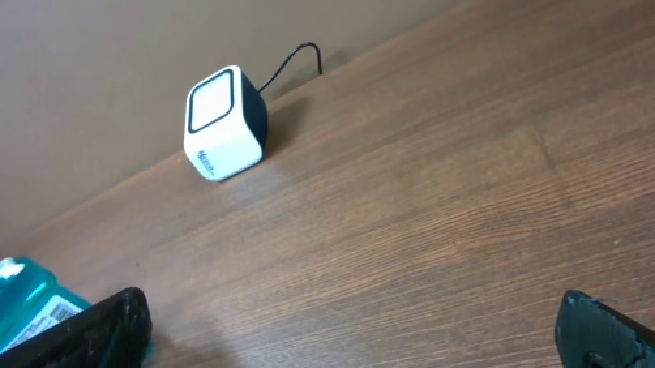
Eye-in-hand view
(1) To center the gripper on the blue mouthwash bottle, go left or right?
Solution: Left.
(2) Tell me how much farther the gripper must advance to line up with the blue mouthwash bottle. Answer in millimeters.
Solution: 143 mm.
